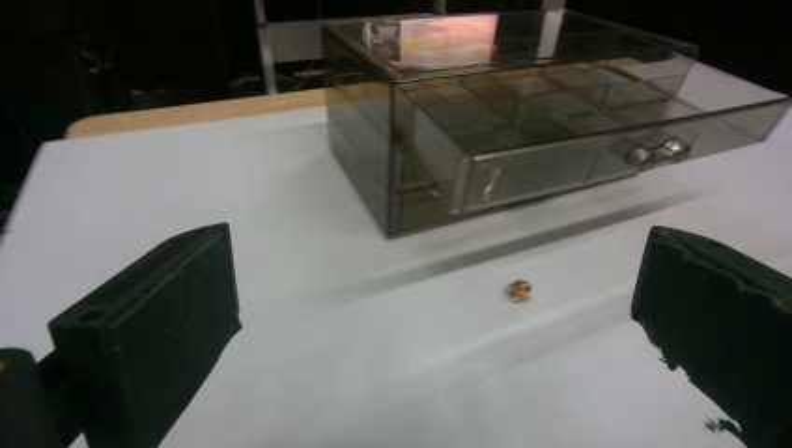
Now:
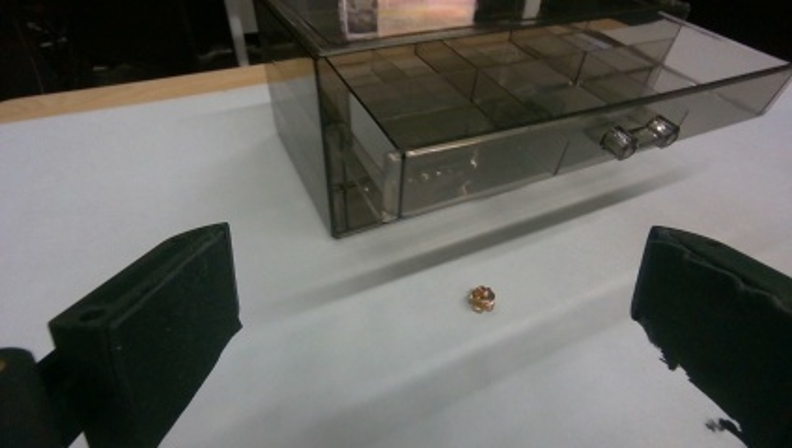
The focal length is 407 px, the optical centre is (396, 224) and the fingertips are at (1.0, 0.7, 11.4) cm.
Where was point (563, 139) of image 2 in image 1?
[592, 154]
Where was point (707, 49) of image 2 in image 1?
[714, 84]
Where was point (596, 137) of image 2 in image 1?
[620, 152]
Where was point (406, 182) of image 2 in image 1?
[472, 181]
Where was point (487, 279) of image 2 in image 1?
[524, 275]
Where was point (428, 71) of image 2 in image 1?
[471, 98]
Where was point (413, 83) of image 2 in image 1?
[457, 107]
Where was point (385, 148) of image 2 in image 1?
[454, 155]
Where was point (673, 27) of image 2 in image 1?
[684, 65]
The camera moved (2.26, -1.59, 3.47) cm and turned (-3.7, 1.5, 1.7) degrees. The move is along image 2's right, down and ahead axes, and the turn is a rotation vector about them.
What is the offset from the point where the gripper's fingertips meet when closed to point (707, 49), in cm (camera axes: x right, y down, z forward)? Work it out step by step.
Same point in image 1: (714, 84)
Lens distortion: small
Corrected for the turn = (714, 84) rotated by (3.7, -1.5, -1.7) degrees = (700, 48)
Parallax in x = 700 - 707 = -7 px, too small to triangulate
Estimated depth ≈ 23.1 cm
Right of the camera ≈ 17.9 cm
Down from the camera ≈ -10.1 cm
Offset = (right, down, depth) - fingertips = (17.9, -10.1, 23.1) - (1.0, 0.7, 11.4) = (16.9, -10.8, 11.7) cm
Between the fingers? no
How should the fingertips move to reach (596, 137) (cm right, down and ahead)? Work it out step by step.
Same point in image 1: (620, 152)
Lens distortion: small
Corrected for the turn = (620, 152) rotated by (3.7, -1.5, -1.7) degrees = (607, 119)
Parallax in y = 119 - 137 = -18 px
Pixels from centre = 119 - 224 = -105 px
Depth = (focal length × move down - pixels from centre × move ahead) / parallax = (407 × (-1.59) - (-105) × 3.47) / (-18) = (-647.13 - (-364.35)) / (-18) = -282.78 / (-18) = 15.7 cm
Right of the camera = (x - centre x) × depth / focal length = (596 - 396) × 15.7 / 407 = 7.7 cm
Down from the camera = (y - centre y) × depth / focal length = (137 - 224) × 15.7 / 407 = -3.4 cm
Offset = (right, down, depth) - fingertips = (7.7, -3.4, 15.7) - (1.0, 0.7, 11.4) = (6.7, -4.1, 4.3) cm
Between the fingers? no
